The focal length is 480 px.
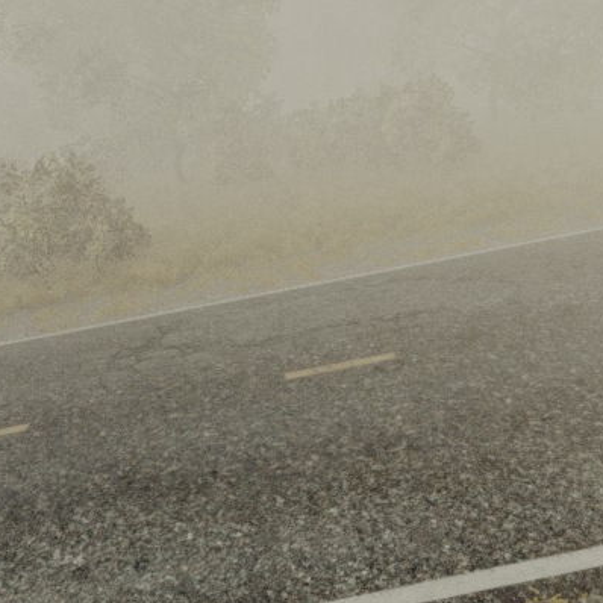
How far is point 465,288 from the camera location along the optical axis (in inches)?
376

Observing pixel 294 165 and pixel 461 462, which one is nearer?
pixel 461 462

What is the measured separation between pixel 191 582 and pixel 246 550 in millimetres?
608

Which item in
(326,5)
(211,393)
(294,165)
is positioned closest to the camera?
(211,393)

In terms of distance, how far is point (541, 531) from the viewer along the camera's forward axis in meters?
4.86

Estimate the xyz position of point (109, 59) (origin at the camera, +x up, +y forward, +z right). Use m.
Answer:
(9.63, 18.90, -7.67)

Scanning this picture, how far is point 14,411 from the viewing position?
7.75 metres

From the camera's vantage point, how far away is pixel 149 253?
15323 mm

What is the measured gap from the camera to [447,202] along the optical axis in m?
15.3

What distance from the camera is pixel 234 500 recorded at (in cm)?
557

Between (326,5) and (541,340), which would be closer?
(541,340)

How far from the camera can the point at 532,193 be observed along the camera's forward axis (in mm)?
14311

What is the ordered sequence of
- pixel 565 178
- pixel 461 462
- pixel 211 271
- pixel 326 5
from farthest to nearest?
pixel 326 5 → pixel 565 178 → pixel 211 271 → pixel 461 462

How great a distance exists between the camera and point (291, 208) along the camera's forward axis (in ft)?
58.3

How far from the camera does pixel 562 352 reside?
7264 millimetres

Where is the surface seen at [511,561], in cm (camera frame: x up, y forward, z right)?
(-242, 464, 194)

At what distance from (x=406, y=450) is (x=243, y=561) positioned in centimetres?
229

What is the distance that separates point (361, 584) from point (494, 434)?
8.21 ft

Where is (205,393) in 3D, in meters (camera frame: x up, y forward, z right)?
(-1.43, 7.49, -1.52)

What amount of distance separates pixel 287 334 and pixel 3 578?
539 cm

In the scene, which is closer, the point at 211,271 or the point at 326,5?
the point at 211,271
